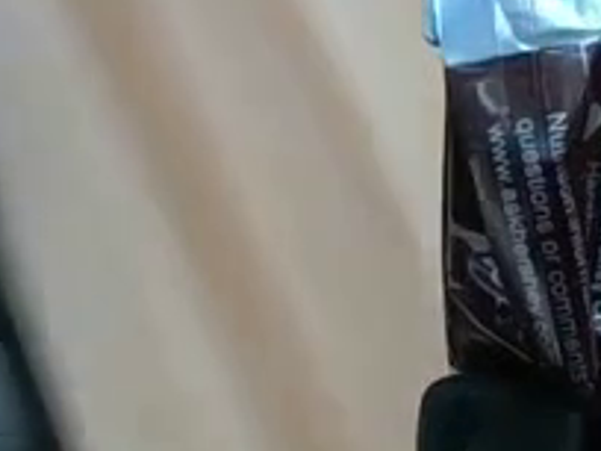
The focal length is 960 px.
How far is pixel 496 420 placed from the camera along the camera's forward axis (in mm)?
87

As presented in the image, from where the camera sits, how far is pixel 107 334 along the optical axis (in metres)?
0.285

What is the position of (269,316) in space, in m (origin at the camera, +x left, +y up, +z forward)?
(0.006, -0.022, 0.243)

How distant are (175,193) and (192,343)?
0.130 ft

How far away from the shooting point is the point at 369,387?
222 millimetres

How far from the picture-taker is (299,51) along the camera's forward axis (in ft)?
0.775

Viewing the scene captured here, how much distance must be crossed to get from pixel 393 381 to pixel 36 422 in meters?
0.134

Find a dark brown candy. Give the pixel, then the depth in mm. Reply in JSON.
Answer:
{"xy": [587, 172], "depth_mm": 86}

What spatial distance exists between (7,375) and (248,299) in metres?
0.106

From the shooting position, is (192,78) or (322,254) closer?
(322,254)

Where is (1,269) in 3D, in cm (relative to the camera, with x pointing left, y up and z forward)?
(8.9, -1.4, 31.9)

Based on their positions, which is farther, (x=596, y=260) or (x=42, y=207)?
(x=42, y=207)

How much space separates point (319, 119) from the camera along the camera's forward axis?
0.232m

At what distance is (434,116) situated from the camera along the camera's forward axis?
20.9 centimetres

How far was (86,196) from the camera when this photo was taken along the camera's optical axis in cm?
29.0

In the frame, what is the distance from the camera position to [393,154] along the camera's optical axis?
21.7cm

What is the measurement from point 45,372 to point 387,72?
149 millimetres
